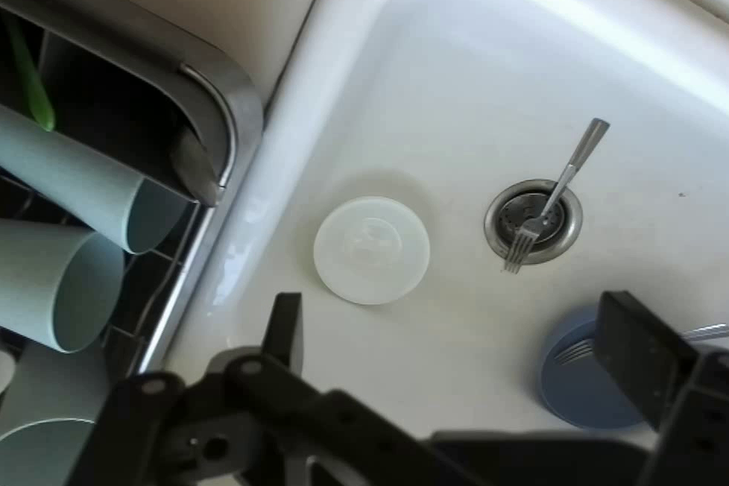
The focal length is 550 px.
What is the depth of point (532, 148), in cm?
61.8
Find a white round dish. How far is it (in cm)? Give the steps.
Position in the image: (371, 250)
Edges: (312, 250), (430, 250)
Size in pixels = 430 - 312 = 118 px
Physical size ≈ 13.9 cm
Distance from the camera = focal length × physical size / size in pixels = 550 × 13.9 / 118 = 64.8 cm
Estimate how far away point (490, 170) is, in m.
0.63
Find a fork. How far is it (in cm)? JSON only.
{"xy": [557, 194], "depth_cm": 64.0}
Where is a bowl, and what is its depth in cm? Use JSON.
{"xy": [587, 387], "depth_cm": 70.1}
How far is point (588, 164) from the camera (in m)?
0.62
